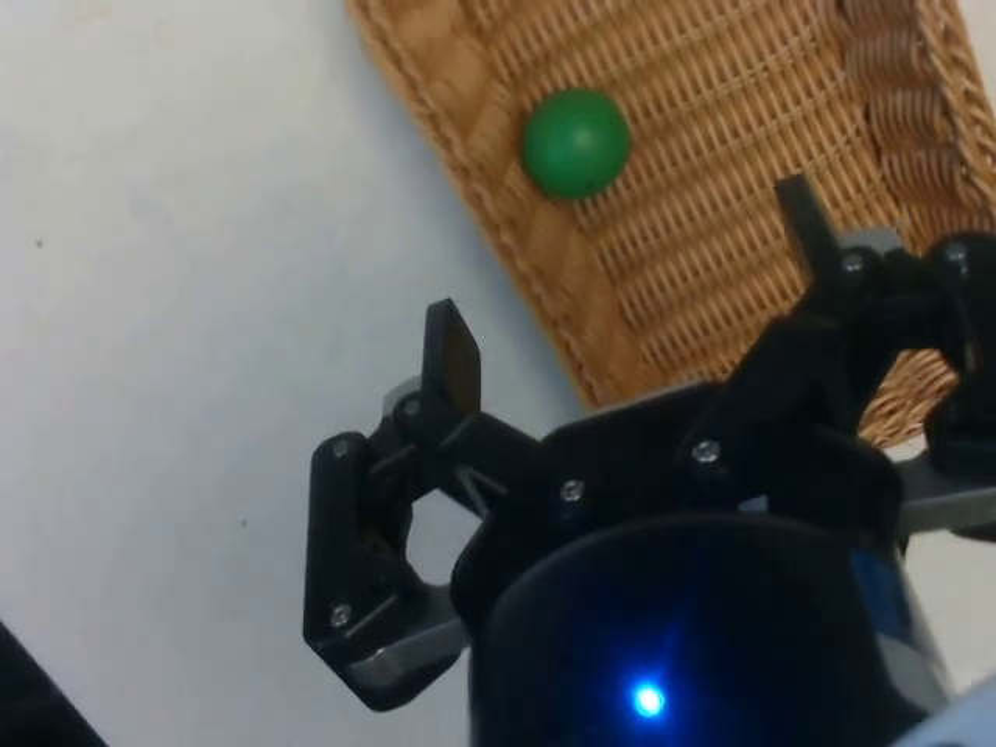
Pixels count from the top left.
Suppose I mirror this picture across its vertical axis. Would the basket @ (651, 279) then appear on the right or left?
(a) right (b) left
b
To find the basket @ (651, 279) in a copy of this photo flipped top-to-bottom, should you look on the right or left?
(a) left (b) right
b
